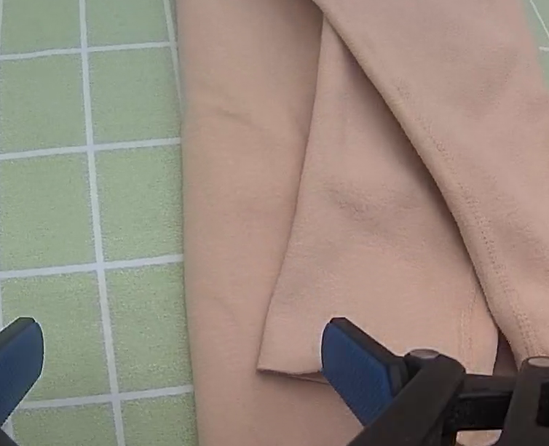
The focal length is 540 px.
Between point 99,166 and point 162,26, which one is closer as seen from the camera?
point 99,166

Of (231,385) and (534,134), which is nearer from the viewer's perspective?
(231,385)

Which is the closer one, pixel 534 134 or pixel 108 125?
pixel 108 125

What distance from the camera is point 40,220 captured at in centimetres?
18.4

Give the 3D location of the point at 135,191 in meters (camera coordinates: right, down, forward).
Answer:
(-0.051, -0.012, 0.197)

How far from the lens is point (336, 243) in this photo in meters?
0.191

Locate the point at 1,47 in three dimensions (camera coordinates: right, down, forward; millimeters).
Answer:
(-114, -75, 201)

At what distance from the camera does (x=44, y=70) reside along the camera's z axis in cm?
20.2

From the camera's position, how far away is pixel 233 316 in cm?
18.4

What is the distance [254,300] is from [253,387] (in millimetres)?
30

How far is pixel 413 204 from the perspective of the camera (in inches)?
7.95

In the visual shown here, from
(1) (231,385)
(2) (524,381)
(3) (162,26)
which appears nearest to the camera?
(2) (524,381)

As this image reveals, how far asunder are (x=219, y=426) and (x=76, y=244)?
0.082 metres

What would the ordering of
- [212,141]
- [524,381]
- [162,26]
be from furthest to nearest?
1. [162,26]
2. [212,141]
3. [524,381]

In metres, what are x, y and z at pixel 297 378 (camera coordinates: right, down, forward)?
(0.009, 0.054, 0.184)

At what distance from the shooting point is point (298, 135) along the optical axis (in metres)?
0.207

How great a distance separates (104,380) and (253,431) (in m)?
0.054

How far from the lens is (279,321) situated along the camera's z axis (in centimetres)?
18.2

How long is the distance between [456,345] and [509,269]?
37mm

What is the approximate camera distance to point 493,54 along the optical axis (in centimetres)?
23.5

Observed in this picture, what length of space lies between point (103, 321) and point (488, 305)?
0.475ft

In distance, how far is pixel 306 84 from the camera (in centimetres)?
21.8

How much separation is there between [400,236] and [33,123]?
14.7cm
